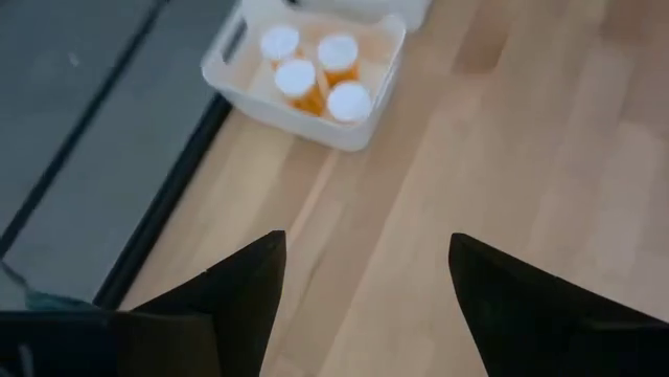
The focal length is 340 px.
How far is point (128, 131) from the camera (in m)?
1.194
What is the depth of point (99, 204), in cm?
113.5
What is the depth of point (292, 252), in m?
0.372
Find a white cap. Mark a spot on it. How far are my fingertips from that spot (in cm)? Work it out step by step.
Where the fingertips would meet: pixel (368, 251), depth ≈ 11.0 cm
White cap: pixel (349, 100), depth ≈ 33.1 cm
Forward = object depth - fingertip depth = 33.1 - 11.0 = 22.1 cm
Right of the fingertips ≈ 0.2 cm
Down from the fingertips ≈ -10.9 cm
Distance = √(forward² + right² + down²) = √(22.1² + 0.2² + (-10.9)²) = 24.6 cm
